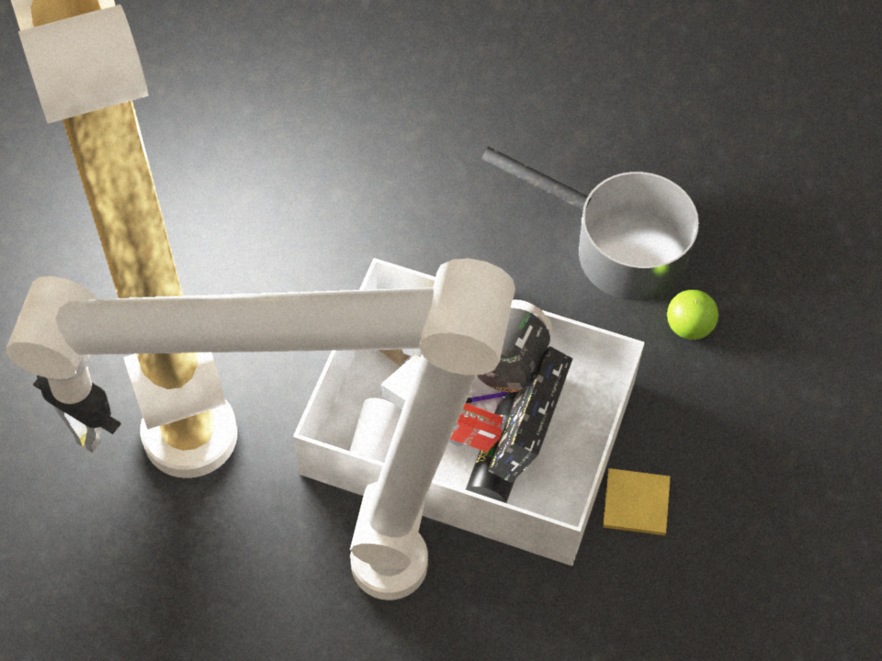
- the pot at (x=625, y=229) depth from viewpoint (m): 2.44
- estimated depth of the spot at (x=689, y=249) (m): 2.32
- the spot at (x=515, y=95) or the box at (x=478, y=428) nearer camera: box at (x=478, y=428)
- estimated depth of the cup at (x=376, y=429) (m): 2.20
